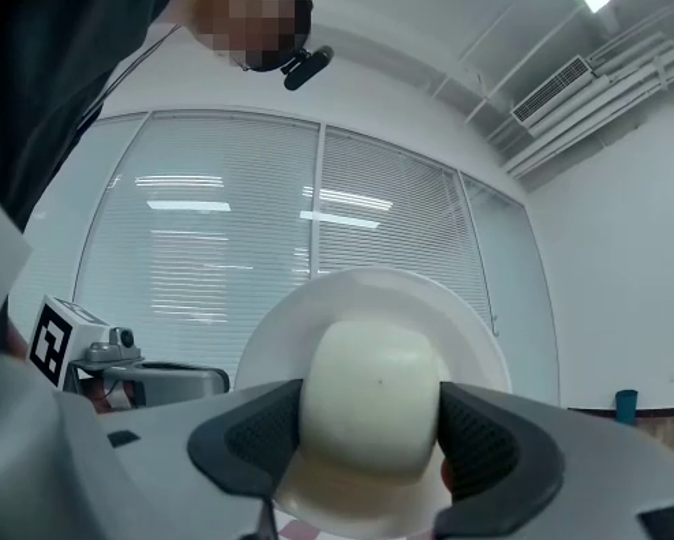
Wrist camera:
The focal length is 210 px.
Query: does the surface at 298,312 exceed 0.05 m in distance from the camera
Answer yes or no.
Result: yes
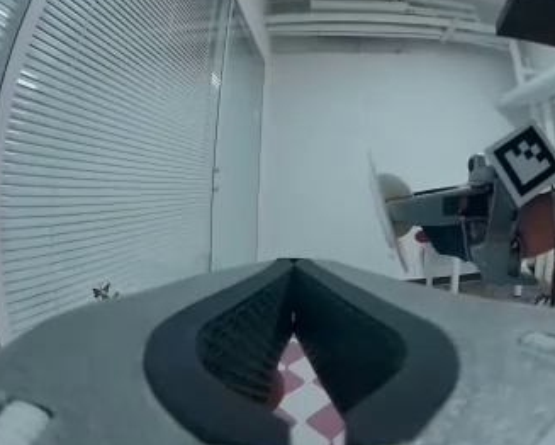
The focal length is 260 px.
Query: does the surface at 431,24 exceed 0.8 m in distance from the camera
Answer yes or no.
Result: yes
